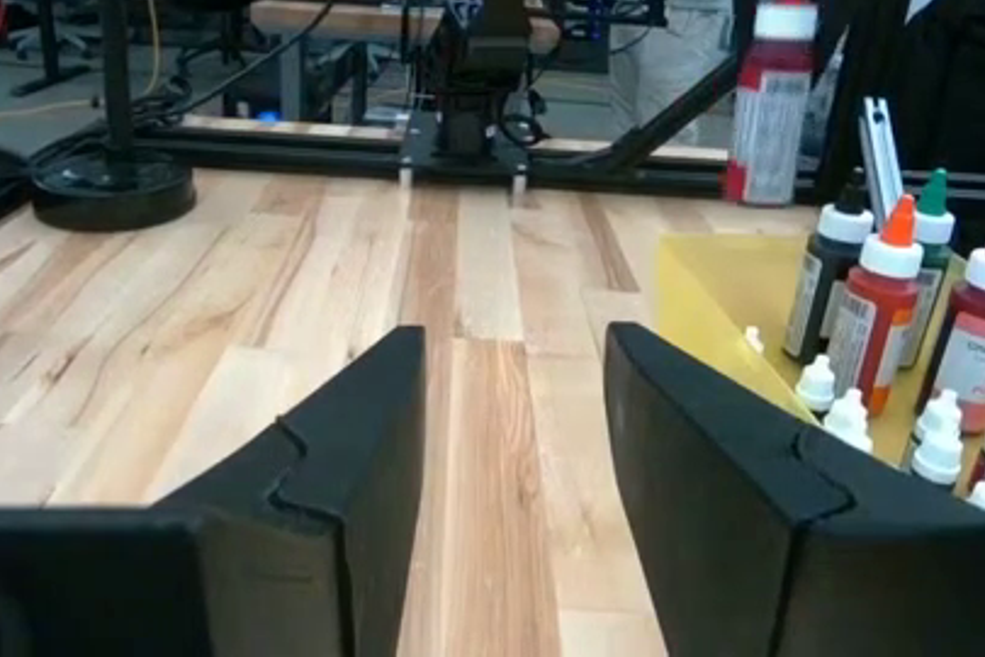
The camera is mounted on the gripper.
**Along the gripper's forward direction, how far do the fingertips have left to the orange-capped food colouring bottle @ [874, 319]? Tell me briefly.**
27.3 cm or so.

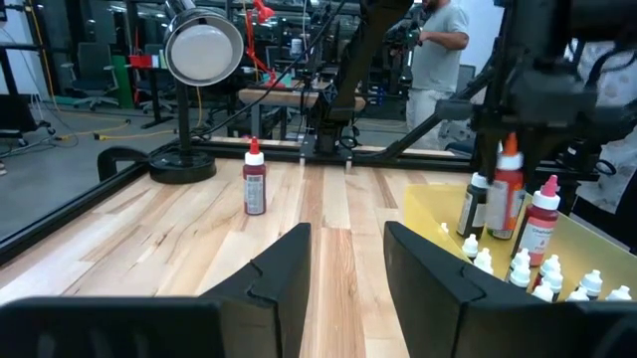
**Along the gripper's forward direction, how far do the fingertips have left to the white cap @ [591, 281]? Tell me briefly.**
18.2 cm or so.

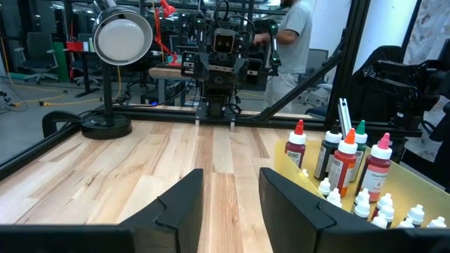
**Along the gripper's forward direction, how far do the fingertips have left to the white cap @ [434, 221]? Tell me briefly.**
16.4 cm or so.

